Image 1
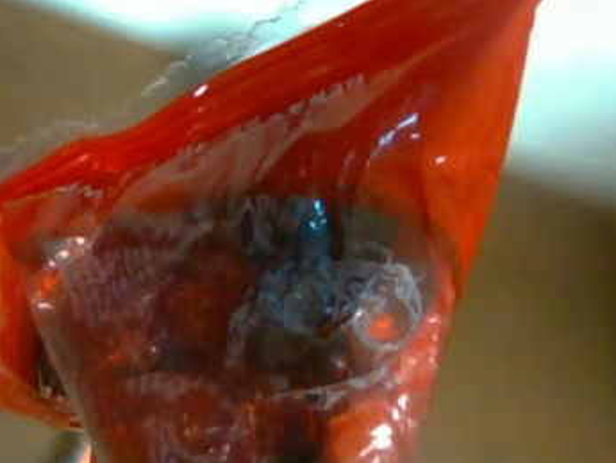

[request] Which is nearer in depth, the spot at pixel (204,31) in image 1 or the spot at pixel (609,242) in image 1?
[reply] I'd say the spot at pixel (204,31) in image 1.
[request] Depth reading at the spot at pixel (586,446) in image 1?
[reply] The depth is 78.4 cm.
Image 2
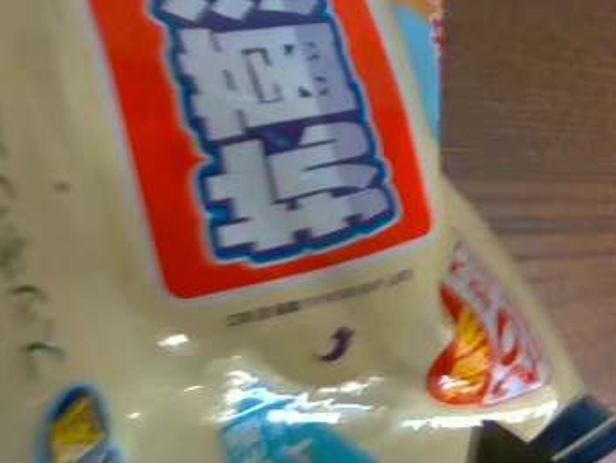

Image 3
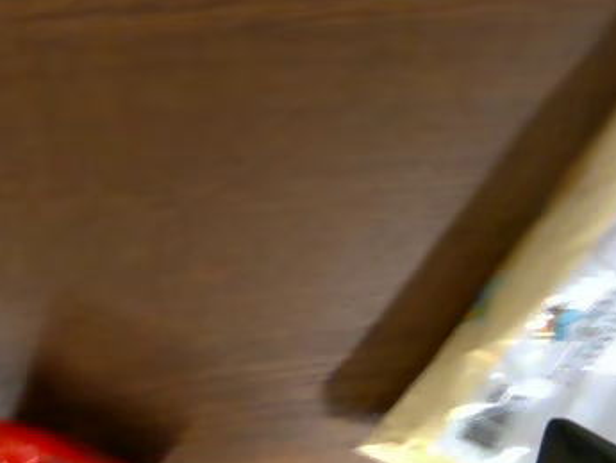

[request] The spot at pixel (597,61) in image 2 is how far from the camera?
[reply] Somewhere near 19.6 cm.
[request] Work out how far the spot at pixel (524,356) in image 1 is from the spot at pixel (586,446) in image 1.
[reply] My estimate is 15.4 cm.
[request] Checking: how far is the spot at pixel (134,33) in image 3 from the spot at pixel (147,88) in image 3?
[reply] Close to 1.7 cm.
